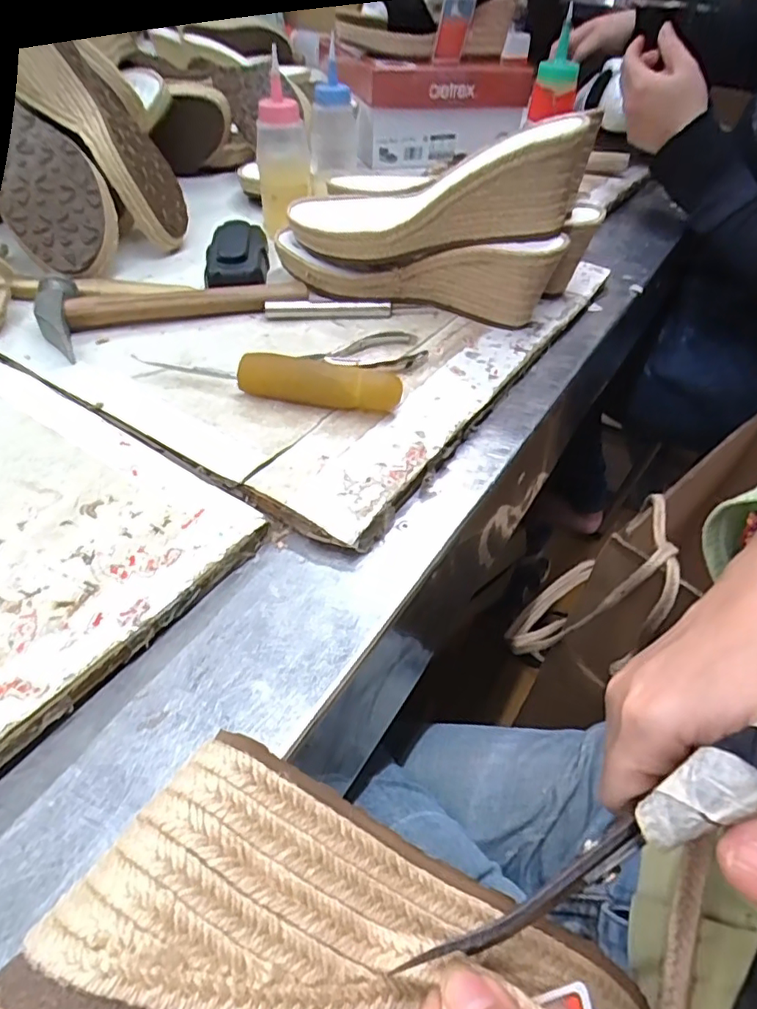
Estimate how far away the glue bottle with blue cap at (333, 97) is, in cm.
57.7
